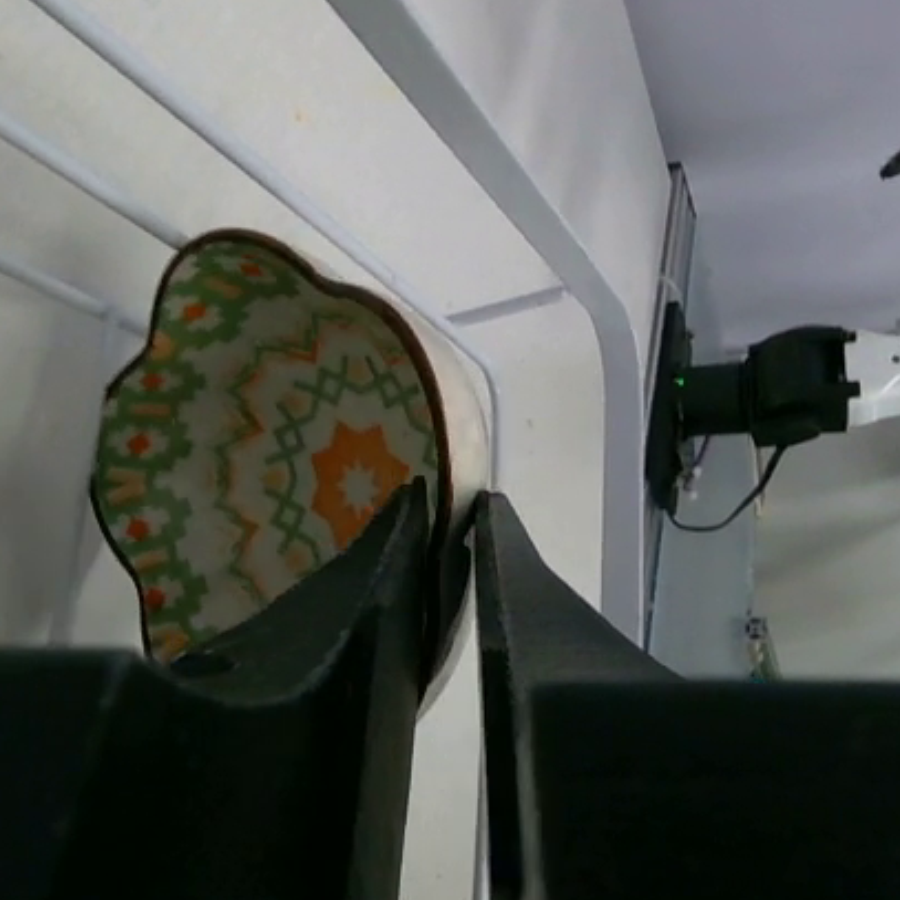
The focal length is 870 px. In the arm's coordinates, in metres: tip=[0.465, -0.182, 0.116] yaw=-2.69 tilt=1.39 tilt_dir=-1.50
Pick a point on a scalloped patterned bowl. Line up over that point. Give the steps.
Scalloped patterned bowl: pixel (284, 399)
Spot straight below the gripper: (116, 530)
Offset right in the picture ≈ 0.006 m
Offset up in the picture ≈ 0.026 m
Picture right, in the arm's axes = (cos(yaw), sin(yaw)) = (cos(-2.69), sin(-2.69)) = (-0.900, -0.436)
Picture up, in the arm's axes = (-sin(yaw), cos(yaw)) = (0.436, -0.900)
Move = offset right × picture right + offset up × picture up = 0.006 × (-0.900, -0.436) + 0.026 × (0.436, -0.900) = (0.006, -0.026) m
Goal = tip + move = (0.465, -0.182) + (0.006, -0.026) = (0.471, -0.208) m
Length of the move = √(0.006² + (-0.026)²) = 0.027 m
Lined up before the move (within 0.02 m)? 0.027 ≥ 0.02, so no
